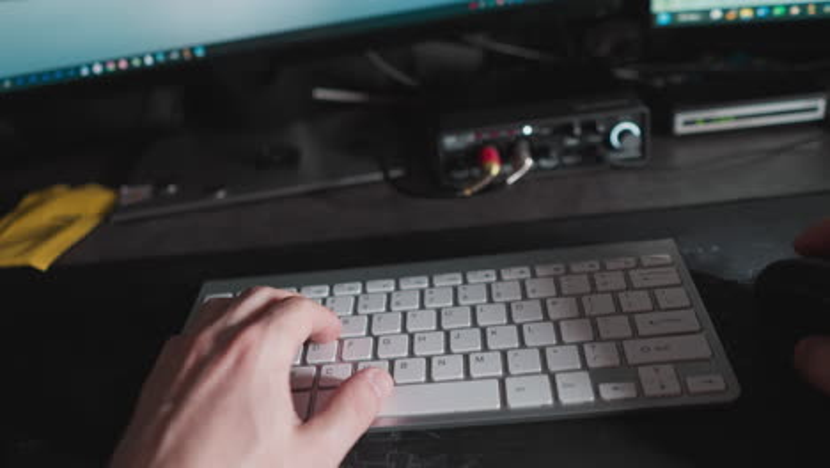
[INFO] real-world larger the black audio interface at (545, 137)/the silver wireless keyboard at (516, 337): silver wireless keyboard
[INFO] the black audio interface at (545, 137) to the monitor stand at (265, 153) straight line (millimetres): 227
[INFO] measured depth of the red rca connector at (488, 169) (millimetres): 707
